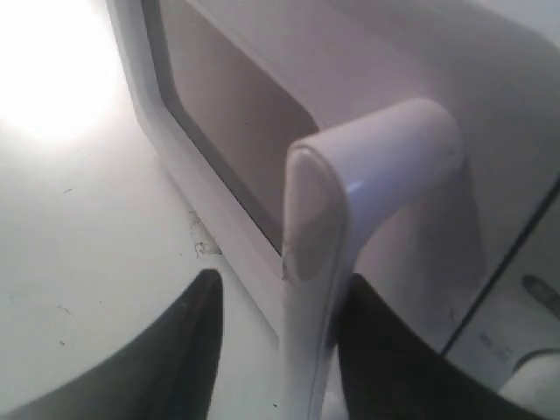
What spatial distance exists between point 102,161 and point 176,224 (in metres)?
0.11

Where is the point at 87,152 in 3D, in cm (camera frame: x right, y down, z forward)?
(-17.8, -3.6, 40.4)

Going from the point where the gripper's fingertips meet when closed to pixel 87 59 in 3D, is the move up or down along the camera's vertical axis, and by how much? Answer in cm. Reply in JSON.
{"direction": "up", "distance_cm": 18.7}

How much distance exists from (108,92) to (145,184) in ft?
0.51

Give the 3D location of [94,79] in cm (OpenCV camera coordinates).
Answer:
(-20.6, -12.5, 48.7)

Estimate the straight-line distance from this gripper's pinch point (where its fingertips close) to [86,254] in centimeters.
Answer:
25.4

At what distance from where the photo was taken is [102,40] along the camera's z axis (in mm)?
548

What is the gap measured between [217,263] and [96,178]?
0.14 m

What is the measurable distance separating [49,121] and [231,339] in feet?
0.99

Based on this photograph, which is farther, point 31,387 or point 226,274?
point 226,274

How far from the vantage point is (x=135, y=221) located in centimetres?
34.8

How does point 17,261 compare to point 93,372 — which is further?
point 17,261

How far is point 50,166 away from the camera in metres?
0.39

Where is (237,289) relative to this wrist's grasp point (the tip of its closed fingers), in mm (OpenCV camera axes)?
(-29, 38, 186)

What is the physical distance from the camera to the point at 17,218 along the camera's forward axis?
0.35m

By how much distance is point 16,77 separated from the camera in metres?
0.49

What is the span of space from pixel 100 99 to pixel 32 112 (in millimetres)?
67

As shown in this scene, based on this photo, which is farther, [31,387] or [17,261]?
[17,261]

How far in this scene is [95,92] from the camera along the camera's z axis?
470 millimetres

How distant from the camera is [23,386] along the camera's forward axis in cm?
7.2

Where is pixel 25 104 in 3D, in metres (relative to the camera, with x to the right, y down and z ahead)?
(-0.265, -0.091, 0.456)

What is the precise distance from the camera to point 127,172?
0.39 m

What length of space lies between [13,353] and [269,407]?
0.549ft

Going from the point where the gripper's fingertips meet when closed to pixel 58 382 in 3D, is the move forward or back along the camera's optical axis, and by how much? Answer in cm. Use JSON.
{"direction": "back", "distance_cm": 4.7}

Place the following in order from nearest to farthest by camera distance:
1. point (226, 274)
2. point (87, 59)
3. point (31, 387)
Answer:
1. point (31, 387)
2. point (226, 274)
3. point (87, 59)

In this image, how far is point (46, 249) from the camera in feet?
1.08

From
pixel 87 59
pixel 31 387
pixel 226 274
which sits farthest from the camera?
pixel 87 59
